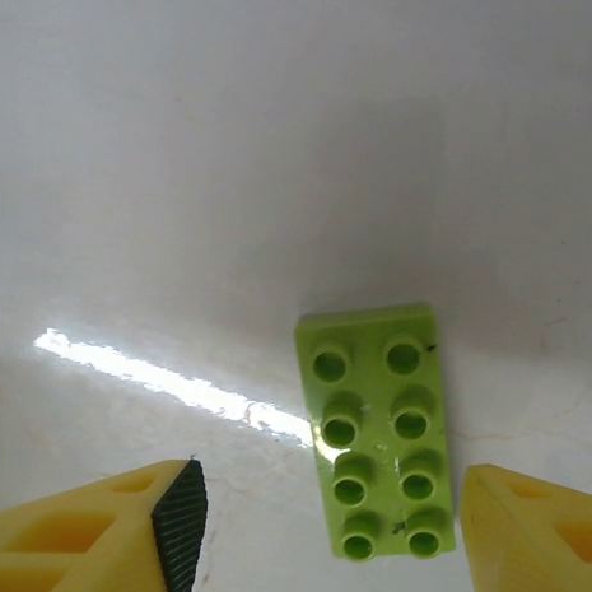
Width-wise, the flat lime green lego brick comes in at 0.031 m.
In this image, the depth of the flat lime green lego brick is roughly 0.116 m.
